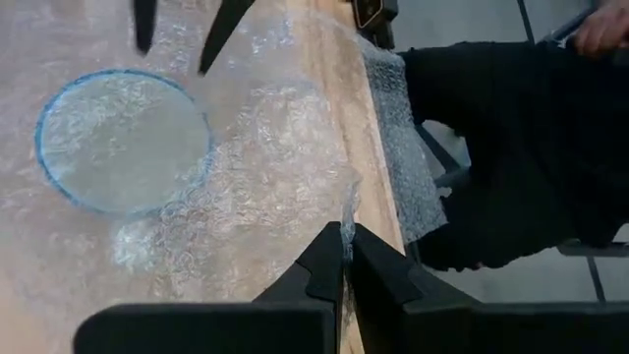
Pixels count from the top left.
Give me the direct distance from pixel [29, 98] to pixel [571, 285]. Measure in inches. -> 81.2 in
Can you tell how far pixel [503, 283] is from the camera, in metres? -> 1.349 m
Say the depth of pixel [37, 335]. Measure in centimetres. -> 21.3 cm
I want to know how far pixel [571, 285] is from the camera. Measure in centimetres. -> 155.6 cm
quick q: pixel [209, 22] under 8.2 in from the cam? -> no
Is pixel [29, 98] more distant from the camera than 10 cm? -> yes
